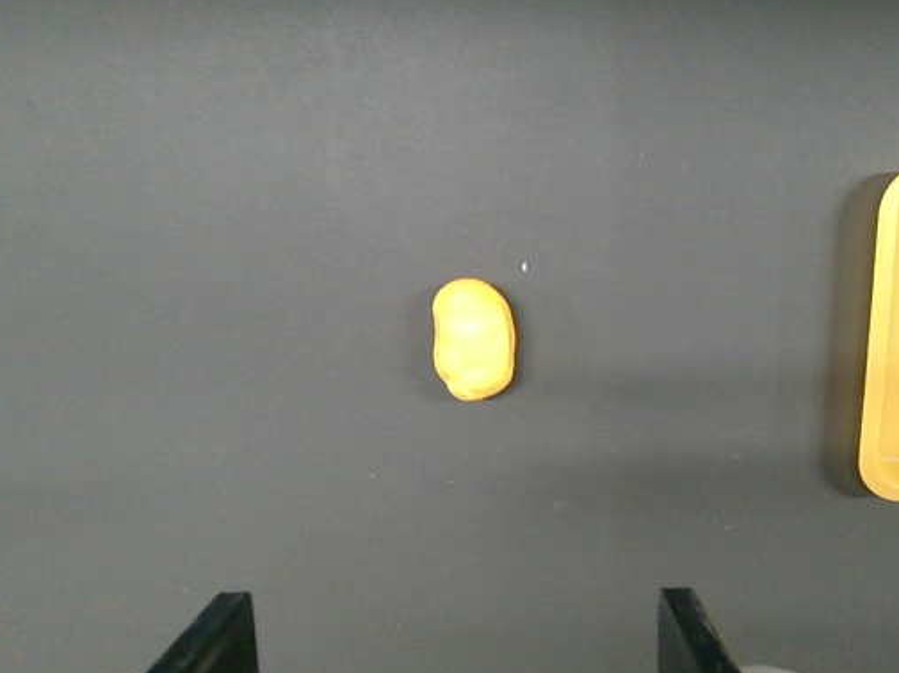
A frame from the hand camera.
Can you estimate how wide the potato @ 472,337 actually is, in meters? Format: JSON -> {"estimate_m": 0.063}
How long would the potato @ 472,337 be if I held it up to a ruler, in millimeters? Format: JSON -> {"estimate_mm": 95}
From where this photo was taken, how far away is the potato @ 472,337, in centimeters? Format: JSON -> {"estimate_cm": 51.2}
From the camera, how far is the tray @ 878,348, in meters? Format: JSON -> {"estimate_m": 0.525}
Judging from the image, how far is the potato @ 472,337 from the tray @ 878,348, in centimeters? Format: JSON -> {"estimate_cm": 31.0}
